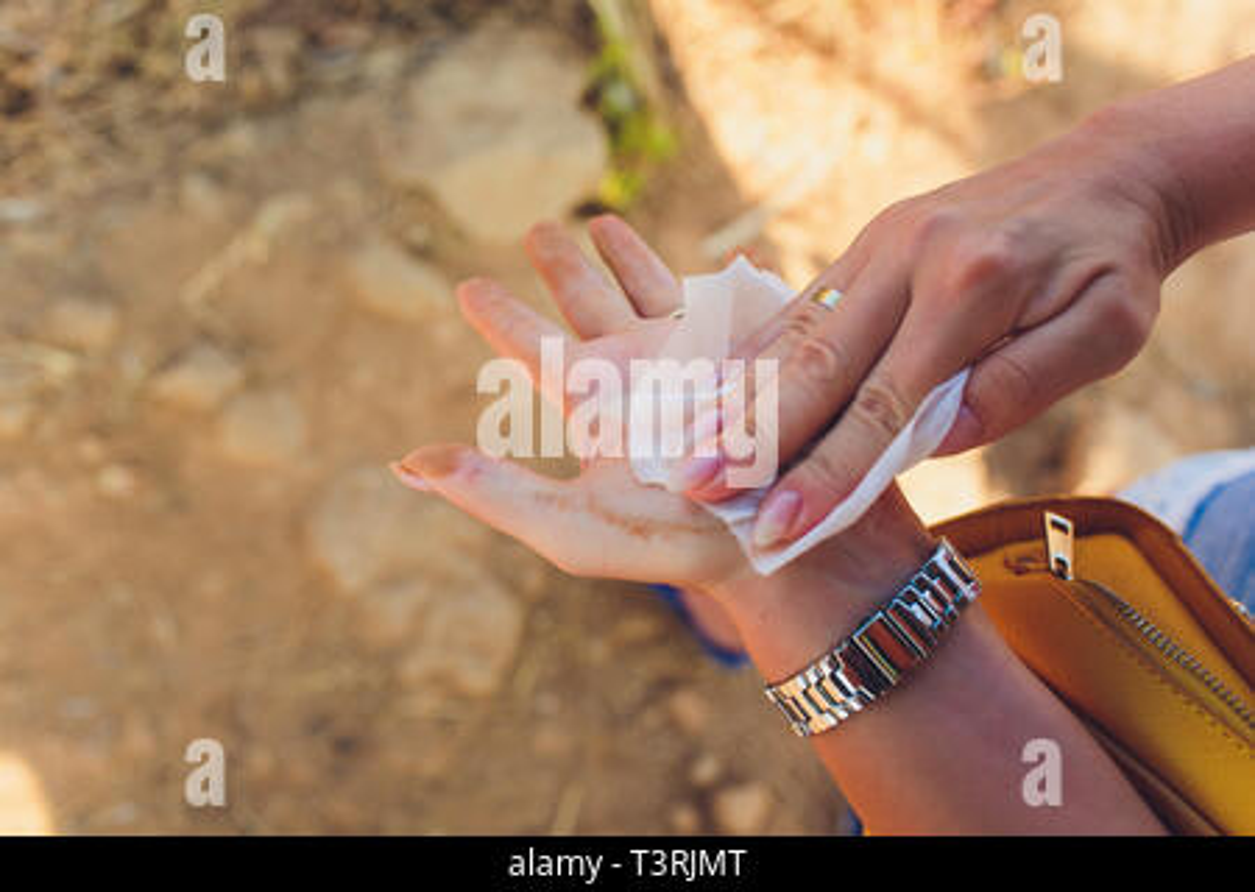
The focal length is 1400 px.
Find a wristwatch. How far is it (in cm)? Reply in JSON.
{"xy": [879, 648], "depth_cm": 43.9}
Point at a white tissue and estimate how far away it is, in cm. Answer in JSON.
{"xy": [715, 341], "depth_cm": 50.1}
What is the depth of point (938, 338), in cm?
44.3
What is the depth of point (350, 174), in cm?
75.1
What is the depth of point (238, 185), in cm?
73.6
